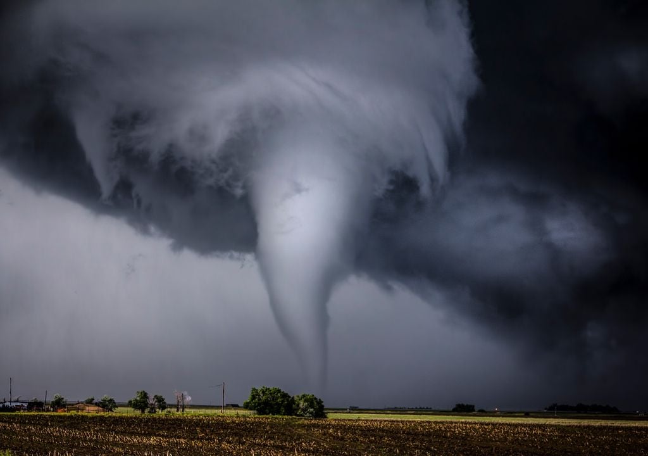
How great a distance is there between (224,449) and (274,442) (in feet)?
44.1

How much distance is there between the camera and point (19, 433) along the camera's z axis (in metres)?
78.6

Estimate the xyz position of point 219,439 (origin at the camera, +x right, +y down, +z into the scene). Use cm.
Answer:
(-1482, 3014, 7612)

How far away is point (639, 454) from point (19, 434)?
83.8 meters

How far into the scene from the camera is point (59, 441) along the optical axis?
2665 inches

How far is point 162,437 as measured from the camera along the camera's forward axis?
251 feet

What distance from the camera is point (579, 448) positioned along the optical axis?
76.7 m

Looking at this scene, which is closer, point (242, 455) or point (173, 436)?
point (242, 455)

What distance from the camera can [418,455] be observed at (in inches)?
2383

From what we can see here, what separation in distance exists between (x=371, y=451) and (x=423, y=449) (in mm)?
7984

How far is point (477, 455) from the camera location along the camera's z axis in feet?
211

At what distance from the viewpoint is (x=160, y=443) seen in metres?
67.8

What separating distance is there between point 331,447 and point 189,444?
1812 centimetres

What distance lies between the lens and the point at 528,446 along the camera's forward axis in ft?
251

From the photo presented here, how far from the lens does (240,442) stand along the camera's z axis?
7281 cm

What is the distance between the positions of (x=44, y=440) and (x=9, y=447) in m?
10.1

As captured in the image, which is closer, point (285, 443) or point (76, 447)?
point (76, 447)

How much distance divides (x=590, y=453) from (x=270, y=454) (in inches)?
1677

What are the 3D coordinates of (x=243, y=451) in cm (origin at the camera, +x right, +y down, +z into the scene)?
(-901, 2517, 6016)

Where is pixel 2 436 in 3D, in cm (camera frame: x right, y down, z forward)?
(-4415, 2858, 7350)

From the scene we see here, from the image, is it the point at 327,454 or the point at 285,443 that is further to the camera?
the point at 285,443
